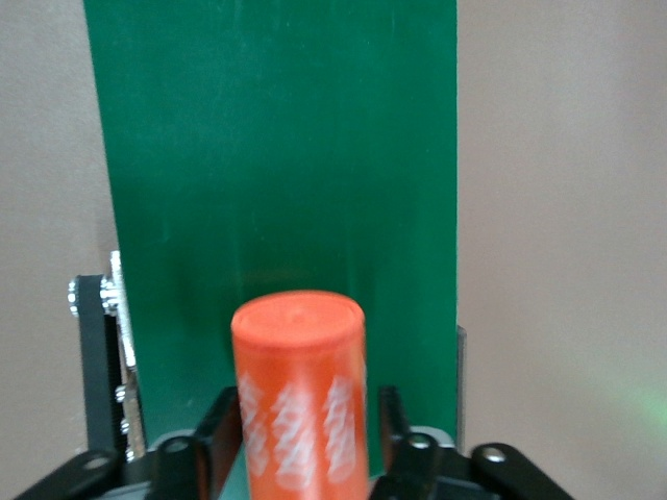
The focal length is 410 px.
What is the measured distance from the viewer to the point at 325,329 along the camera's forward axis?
0.13 m

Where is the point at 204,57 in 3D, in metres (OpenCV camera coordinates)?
(-0.049, -0.074, 0.150)

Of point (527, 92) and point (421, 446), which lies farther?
point (527, 92)

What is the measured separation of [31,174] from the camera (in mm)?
200

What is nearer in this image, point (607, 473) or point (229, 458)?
point (229, 458)

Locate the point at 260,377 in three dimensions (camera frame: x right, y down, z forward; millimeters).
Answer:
(-23, 38, 123)

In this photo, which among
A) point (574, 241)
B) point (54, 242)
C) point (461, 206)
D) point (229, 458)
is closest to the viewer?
point (229, 458)

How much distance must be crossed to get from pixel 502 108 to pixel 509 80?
0.02 meters

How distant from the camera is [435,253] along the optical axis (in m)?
0.19

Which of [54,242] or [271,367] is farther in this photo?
[54,242]

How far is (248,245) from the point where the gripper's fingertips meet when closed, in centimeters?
7.1

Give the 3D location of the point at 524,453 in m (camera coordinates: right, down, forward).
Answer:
(0.156, 0.165, 0.332)

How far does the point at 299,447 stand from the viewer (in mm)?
123

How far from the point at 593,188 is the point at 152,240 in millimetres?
318

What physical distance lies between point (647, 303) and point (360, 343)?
0.34 m

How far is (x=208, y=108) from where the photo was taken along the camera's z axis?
0.15 metres

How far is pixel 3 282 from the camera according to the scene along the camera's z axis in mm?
203

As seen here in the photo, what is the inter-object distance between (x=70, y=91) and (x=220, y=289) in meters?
0.13

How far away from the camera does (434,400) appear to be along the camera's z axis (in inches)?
8.21

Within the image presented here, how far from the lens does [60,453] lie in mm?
223

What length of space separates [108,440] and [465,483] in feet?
0.51

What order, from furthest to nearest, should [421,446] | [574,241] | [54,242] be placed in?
[574,241] → [54,242] → [421,446]

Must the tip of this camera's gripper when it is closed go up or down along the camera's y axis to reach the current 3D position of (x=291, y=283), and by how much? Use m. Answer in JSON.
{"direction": "up", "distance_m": 0.050}

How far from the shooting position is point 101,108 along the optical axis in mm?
144

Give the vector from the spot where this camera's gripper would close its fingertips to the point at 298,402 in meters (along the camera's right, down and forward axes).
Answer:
(-0.001, -0.017, -0.042)

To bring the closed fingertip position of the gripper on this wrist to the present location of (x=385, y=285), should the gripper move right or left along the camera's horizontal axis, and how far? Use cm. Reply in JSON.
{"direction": "right", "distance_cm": 3.3}

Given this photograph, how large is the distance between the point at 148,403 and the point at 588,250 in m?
0.33
